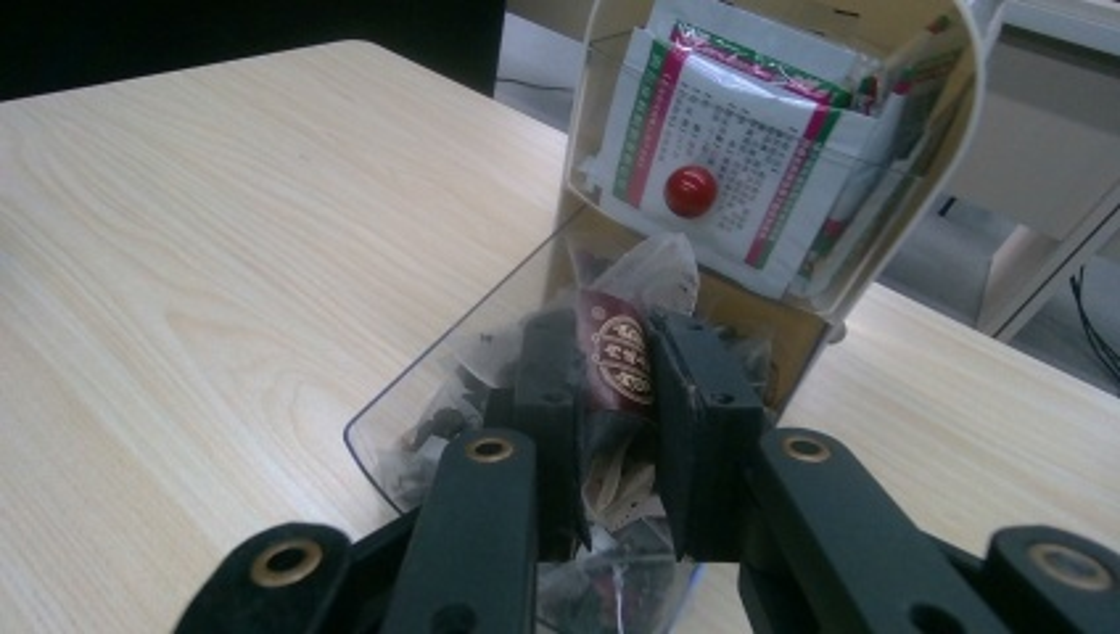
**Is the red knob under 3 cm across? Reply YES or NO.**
YES

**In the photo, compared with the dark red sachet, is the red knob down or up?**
up

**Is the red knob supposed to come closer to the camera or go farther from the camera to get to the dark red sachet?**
closer

